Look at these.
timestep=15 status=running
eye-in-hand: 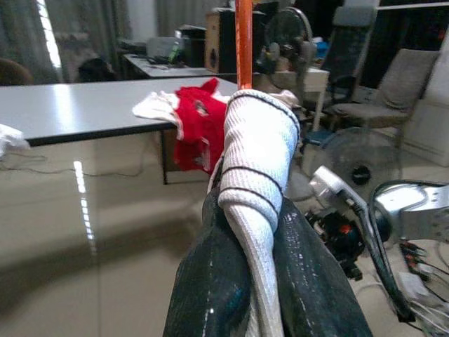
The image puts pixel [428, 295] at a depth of 1.114 m.
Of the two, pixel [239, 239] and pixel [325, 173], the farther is pixel [325, 173].
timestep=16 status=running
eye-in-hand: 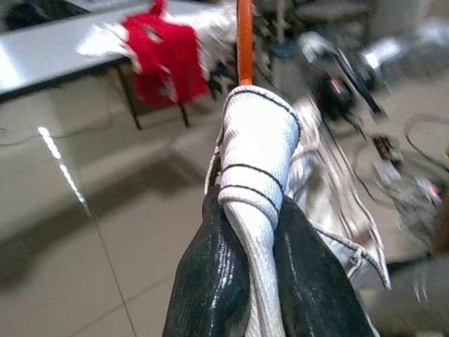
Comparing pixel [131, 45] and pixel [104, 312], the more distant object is pixel [104, 312].
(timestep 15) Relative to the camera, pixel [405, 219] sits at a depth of 0.328 m.
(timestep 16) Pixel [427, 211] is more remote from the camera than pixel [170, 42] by 0.276 m.
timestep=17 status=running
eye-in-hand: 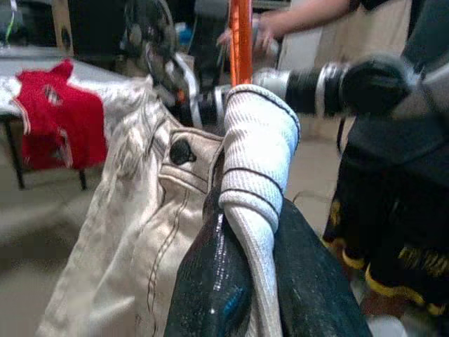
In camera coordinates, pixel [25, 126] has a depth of 0.688 m.
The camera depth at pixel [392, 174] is 0.536 m.
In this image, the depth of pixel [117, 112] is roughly 0.877 m.
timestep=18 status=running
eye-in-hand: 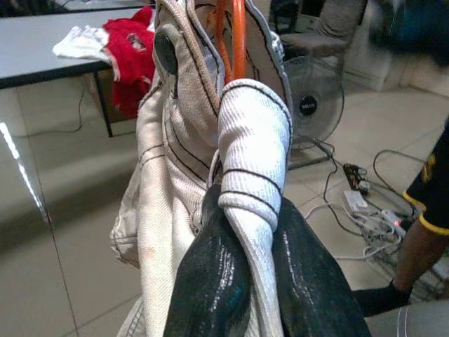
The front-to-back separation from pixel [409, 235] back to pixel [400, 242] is 0.300 m.
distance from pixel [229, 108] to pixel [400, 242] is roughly 1.292 m
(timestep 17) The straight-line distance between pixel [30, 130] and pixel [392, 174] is 0.822 m.
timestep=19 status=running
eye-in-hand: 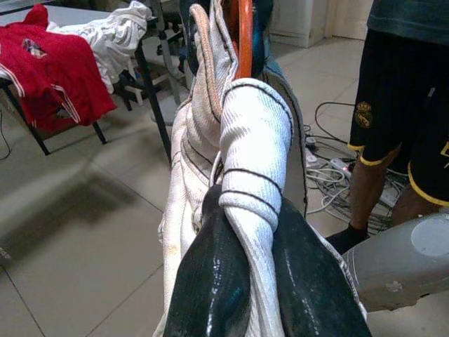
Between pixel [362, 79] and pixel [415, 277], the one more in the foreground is pixel [415, 277].
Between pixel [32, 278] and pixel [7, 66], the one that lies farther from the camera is pixel [32, 278].
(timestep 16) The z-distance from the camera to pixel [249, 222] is 0.065 m.
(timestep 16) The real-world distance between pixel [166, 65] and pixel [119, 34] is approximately 0.181 m.
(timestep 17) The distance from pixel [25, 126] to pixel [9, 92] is 0.161 m.
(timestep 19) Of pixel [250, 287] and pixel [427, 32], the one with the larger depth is pixel [427, 32].
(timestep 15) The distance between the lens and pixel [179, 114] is 0.833 m.
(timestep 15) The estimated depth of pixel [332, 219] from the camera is 0.328 m.
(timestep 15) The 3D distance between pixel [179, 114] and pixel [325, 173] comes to 0.590 m.
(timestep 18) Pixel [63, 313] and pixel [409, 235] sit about 1.058 m from each other.
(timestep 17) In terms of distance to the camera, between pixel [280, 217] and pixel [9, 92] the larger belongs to pixel [9, 92].
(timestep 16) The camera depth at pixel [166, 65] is 0.816 m.
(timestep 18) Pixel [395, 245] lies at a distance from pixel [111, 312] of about 1.056 m.
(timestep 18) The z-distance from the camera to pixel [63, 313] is 0.855 m.
